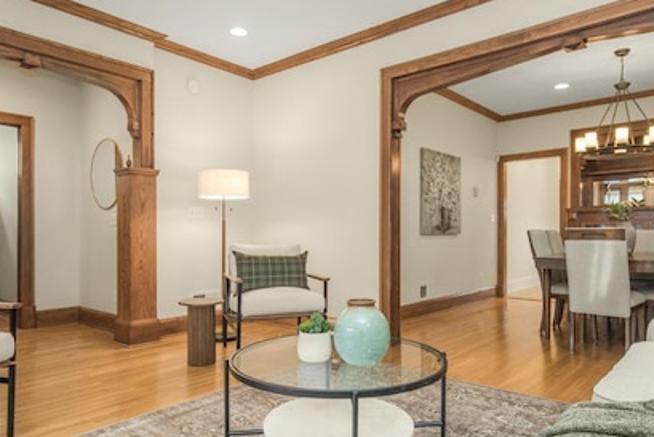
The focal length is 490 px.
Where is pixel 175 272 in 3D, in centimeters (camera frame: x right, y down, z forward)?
(-140, 51, 456)

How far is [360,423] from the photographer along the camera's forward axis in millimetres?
1799

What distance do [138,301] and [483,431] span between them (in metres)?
3.01

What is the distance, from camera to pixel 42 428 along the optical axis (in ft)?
7.55

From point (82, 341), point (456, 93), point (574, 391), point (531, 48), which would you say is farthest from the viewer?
point (456, 93)

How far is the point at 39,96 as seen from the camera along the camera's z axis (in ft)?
16.6

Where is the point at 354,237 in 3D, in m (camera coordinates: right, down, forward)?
(0.25, 0.19, 4.50)

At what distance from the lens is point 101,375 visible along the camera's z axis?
3.21 meters

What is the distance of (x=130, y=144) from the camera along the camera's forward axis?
14.8 ft

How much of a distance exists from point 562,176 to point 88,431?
6.37 m

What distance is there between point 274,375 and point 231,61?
3982 mm

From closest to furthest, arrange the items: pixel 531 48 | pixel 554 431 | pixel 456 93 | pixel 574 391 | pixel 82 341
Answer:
pixel 554 431 < pixel 574 391 < pixel 531 48 < pixel 82 341 < pixel 456 93

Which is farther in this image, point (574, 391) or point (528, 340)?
point (528, 340)

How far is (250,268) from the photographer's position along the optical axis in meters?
3.94

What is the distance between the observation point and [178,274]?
4581 millimetres

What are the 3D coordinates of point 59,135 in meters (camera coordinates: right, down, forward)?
(-2.72, -0.83, 5.20)

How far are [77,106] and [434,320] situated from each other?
4384 millimetres

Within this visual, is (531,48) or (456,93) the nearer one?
(531,48)

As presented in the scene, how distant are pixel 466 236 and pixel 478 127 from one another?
4.98 ft

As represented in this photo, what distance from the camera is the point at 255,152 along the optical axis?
5.34 metres

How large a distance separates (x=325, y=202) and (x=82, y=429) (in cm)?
295

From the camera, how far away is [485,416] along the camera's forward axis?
7.95ft

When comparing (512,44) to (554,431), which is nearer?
(554,431)
